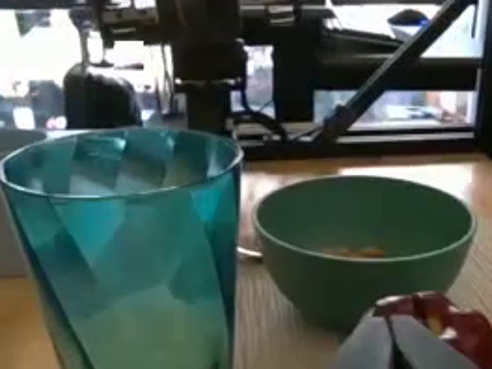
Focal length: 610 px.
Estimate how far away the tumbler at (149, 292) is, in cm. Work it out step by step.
True size ≈ 7.1 cm
Edge pixels: (39, 289), (234, 296)
Size in the image = √((234 - 39)² + (296 - 289)²) = 195 px
Distance from the camera = focal length · true size / size in the image = 610 · 7.1 / 195 = 22.2 cm
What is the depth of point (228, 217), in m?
0.225
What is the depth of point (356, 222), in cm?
47.8
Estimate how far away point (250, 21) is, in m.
0.568
